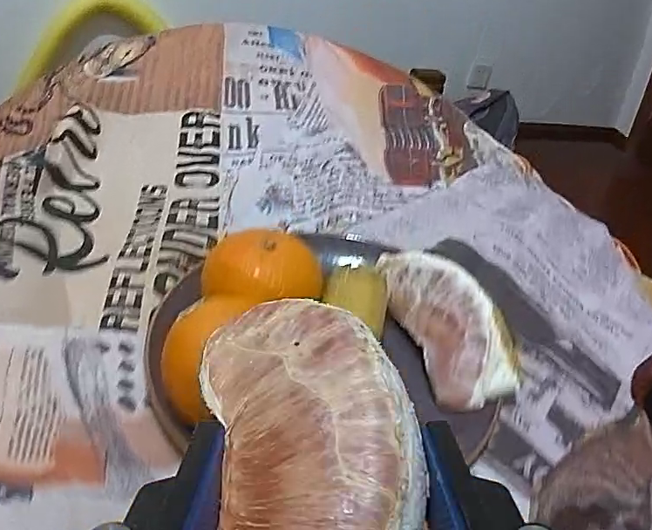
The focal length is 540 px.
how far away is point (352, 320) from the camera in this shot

About 12.6 cm.

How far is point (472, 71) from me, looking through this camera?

About 179.5 cm.

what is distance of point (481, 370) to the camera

About 27.4 cm.

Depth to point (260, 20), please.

About 144.3 cm.

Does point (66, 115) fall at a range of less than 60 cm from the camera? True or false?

True.

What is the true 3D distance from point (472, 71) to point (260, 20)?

About 79.6 cm.

